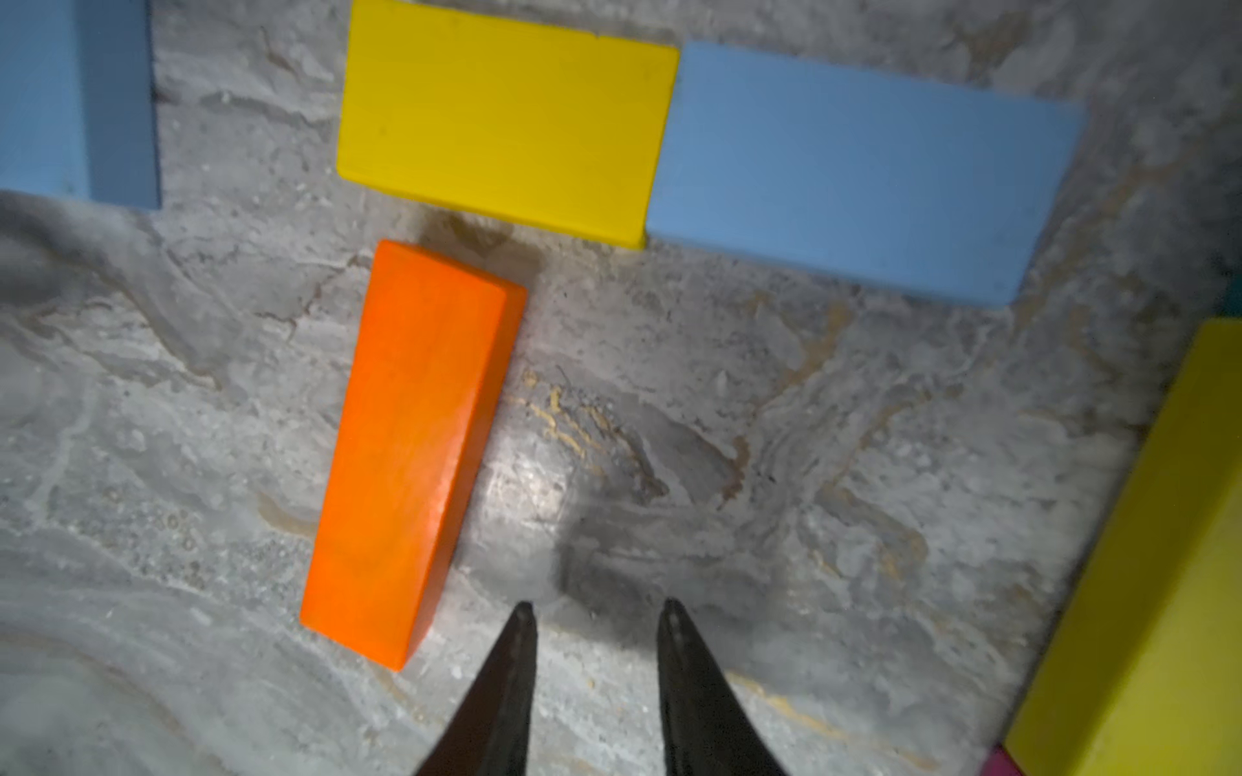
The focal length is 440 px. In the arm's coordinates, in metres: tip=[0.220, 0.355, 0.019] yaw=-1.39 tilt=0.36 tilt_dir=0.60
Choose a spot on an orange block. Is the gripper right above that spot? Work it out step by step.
Orange block: at (416, 456)
Spot straight below the gripper: (613, 598)
Error right in the image ≈ -0.040 m
Error up in the image ≈ 0.035 m
Image right, in the arm's axes = (cos(yaw), sin(yaw)) = (cos(-1.39), sin(-1.39)) = (0.180, -0.984)
Image up, in the arm's axes = (-sin(yaw), cos(yaw)) = (0.984, 0.180)
Move = error right × image right + error up × image up = -0.040 × (0.180, -0.984) + 0.035 × (0.984, 0.180) = (0.027, 0.046) m
Goal = tip + move = (0.220, 0.355) + (0.027, 0.046) = (0.247, 0.401) m
Length of the move = √(0.027² + 0.046²) = 0.053 m
Lined up (within 0.02 m)? 0.053 ≥ 0.02, so no
